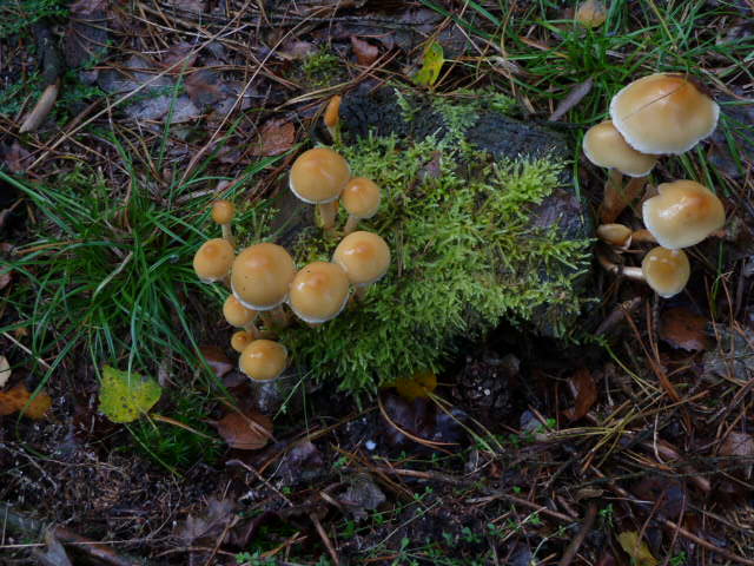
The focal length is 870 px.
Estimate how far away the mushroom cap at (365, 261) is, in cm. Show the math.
Edge pixels: (345, 236), (381, 277)
Actual size: about 3.5 cm
Size in pixels = sqrt((381 - 345)^2 + (277 - 236)^2) = 55 px
Depth = focal length * actual size / size in pixels = 870 * 3.5 / 55 = 55.4 cm
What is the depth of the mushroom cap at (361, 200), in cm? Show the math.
Edge pixels: (361, 176), (361, 220)
Actual size: about 2.7 cm
Size in pixels = 220 - 176 = 44 px
Depth = focal length * actual size / size in pixels = 870 * 2.7 / 44 = 53.4 cm
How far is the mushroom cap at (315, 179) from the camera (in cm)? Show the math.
Edge pixels: (288, 175), (350, 175)
Actual size: about 3.9 cm
Size in pixels = 350 - 288 = 62 px
Depth = focal length * actual size / size in pixels = 870 * 3.9 / 62 = 54.7 cm
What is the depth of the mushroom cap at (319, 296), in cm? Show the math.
Edge pixels: (319, 261), (319, 324)
Actual size: about 3.6 cm
Size in pixels = 324 - 261 = 63 px
Depth = focal length * actual size / size in pixels = 870 * 3.6 / 63 = 49.7 cm
